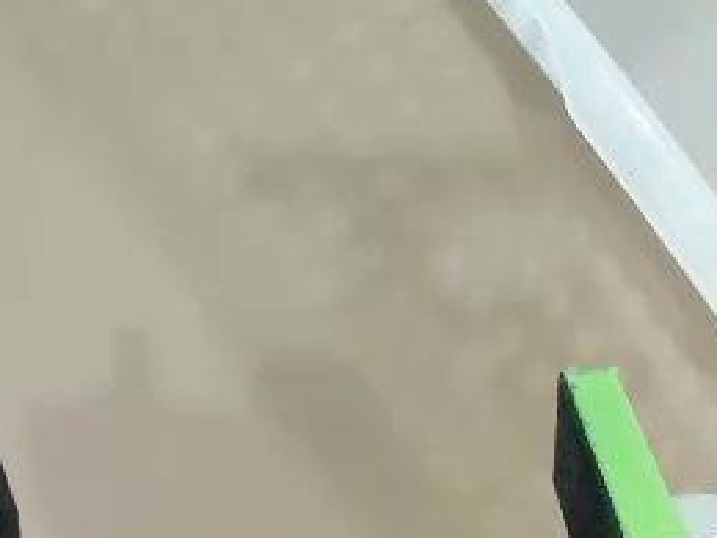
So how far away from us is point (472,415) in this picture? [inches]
Roughly 9.8 inches
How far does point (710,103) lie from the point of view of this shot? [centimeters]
Roughly 24.1 centimeters
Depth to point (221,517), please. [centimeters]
Roughly 25.3 centimeters
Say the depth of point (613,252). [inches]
Roughly 9.7 inches
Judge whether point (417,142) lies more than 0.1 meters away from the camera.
Yes
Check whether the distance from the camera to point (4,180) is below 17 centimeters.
No
